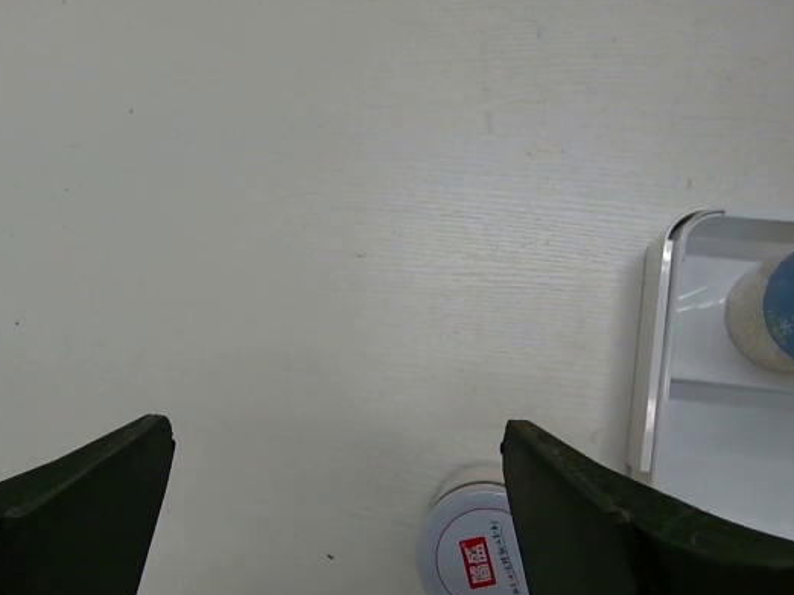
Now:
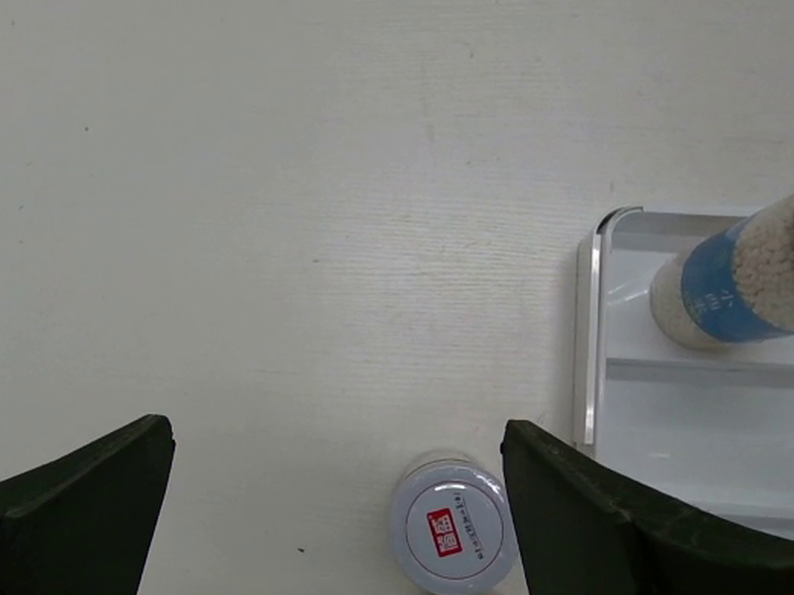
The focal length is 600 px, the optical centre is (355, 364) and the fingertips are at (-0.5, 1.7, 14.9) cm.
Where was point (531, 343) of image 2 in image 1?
[587, 354]
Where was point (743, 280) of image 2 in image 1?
out of view
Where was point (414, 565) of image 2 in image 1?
[443, 593]
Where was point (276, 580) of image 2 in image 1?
[302, 585]
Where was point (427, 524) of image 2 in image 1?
[460, 552]
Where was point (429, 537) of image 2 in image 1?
[461, 566]
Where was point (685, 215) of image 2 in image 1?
[774, 221]
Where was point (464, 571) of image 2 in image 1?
out of view
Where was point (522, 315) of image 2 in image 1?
[579, 324]
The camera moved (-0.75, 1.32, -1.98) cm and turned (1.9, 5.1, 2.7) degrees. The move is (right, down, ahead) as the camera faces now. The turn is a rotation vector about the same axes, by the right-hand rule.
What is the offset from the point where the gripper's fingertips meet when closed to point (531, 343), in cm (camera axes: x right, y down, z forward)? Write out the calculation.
Match in image 1: (587, 354)
Lens distortion: small
Corrected for the turn = (587, 354) rotated by (-1.9, -5.1, -2.7) degrees = (527, 365)
Shift in y = 365 - 343 = 22 px
Pixels from centre = 365 - 364 = 1 px
Depth = (focal length × move down - pixels from centre × move ahead) / shift = (600 × 1.32 - 1 × (-1.98)) / 22 = (792 - (-1.98)) / 22 = 793.98 / 22 = 36.1 cm
Right of the camera = (x - centre x) × depth / focal length = (531 - 355) × 36.1 / 600 = 10.6 cm
Down from the camera = (y - centre y) × depth / focal length = (343 - 364) × 36.1 / 600 = -1.3 cm
Offset = (right, down, depth) - fingertips = (10.6, -1.3, 36.1) - (-0.5, 1.7, 14.9) = (11.1, -3.0, 21.2) cm
Between the fingers? no
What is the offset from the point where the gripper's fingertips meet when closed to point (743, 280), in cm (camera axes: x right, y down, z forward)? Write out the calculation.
Match in image 1: out of view, so can't triangulate
Estimated depth ≈ 25.8 cm
Right of the camera ≈ 16.9 cm
Down from the camera ≈ -3.7 cm
Offset = (right, down, depth) - fingertips = (16.9, -3.7, 25.8) - (-0.5, 1.7, 14.9) = (17.4, -5.4, 10.9) cm
Between the fingers? no
